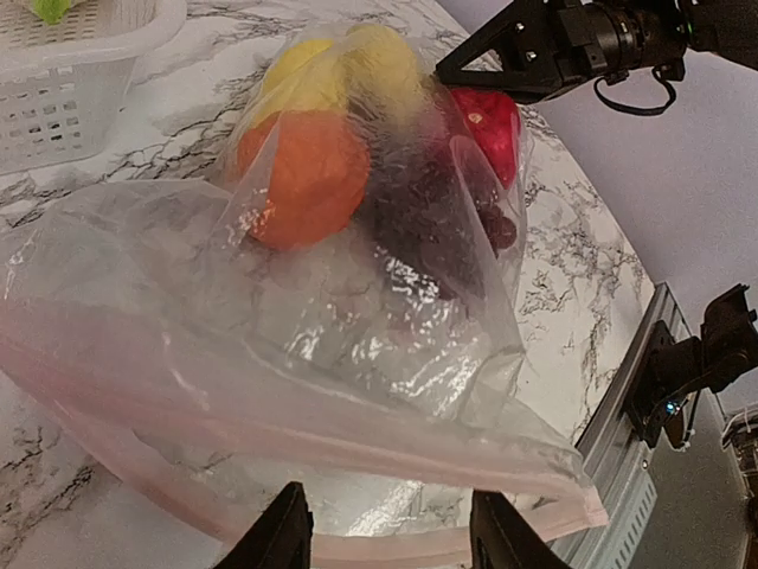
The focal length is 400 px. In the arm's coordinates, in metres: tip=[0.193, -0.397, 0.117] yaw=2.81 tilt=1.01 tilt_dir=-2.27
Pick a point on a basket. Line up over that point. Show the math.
Basket: pixel (98, 46)
Where the gripper would land: (283, 490)
Gap right in the picture ≈ -0.122 m
Gap up in the picture ≈ 0.134 m
Picture right, in the arm's axes = (cos(yaw), sin(yaw)) = (cos(2.81), sin(2.81)) = (-0.946, 0.326)
Picture up, in the arm's axes = (-sin(yaw), cos(yaw)) = (-0.326, -0.946)
Move = gap right × picture right + gap up × picture up = -0.122 × (-0.946, 0.326) + 0.134 × (-0.326, -0.946) = (0.072, -0.167) m
Goal = tip + move = (0.193, -0.397) + (0.072, -0.167) = (0.265, -0.564) m
Distance to move = √(0.072² + (-0.167)²) = 0.182 m
Lined up to begin with (within 0.02 m)? 0.182 ≥ 0.02, so no
